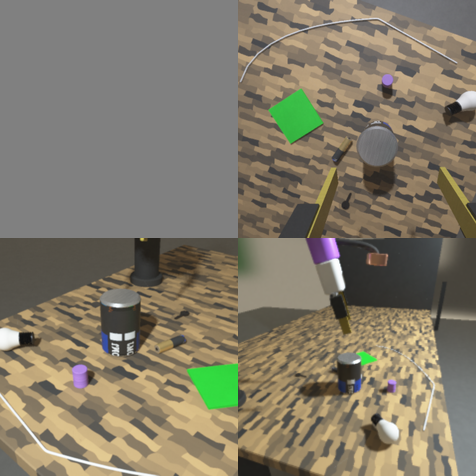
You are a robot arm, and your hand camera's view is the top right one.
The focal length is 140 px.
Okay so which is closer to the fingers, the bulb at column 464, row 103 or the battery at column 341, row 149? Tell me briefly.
Should be the battery.
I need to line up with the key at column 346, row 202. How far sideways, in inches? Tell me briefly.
3.5 inches left or so.
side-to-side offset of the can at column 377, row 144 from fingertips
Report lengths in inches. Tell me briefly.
Roughly 0.4 inches left for the can at column 377, row 144.
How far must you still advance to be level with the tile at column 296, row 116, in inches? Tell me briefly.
Around 8.6 inches to go.
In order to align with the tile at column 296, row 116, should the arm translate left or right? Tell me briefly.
From what I can see, left.
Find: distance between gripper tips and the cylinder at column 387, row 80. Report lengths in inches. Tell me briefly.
Looks like 8.6 inches.
